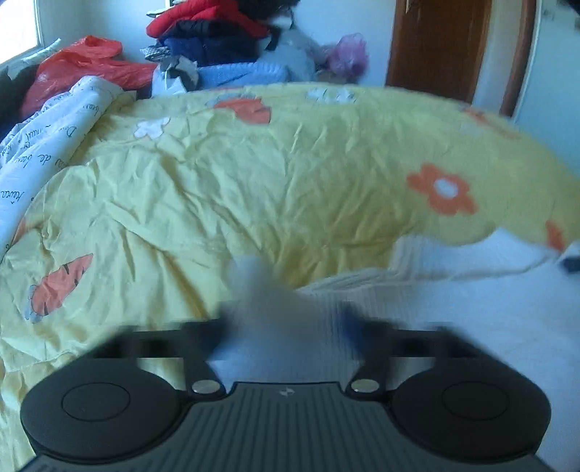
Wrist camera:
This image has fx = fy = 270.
Query: Quick one: depth of the brown door at (439, 47) (millimeters)?
Result: 1547 mm
Query: Work out how far the yellow flowered bedsheet at (253, 174) is from the camera's viewpoint. (Unit: millimeters)
Result: 283 mm
Query: If you measured straight from the white knitted garment at (452, 309) to the yellow flowered bedsheet at (253, 174) with a ruler, what would you get (millimeters)?
Result: 230 mm
Query: Is the white knitted garment at (452, 309) less than 300 mm from the camera? Answer yes or no.
Result: yes
Query: Give me the range from the camera to the red bag at (83, 65). (Unit: millimeters)
Result: 464 mm
Query: Compute the norm of the vector from the red bag at (83, 65) to the brown door at (439, 47). (Unit: millimeters)
Result: 2390 mm
Query: dist the spot at (378, 383) to the spot at (406, 113) (millimeters)?
Result: 490 mm
Query: Relative to the camera, is the spot at (378, 383) farther off than the spot at (290, 73)? Answer yes or no.
Result: no
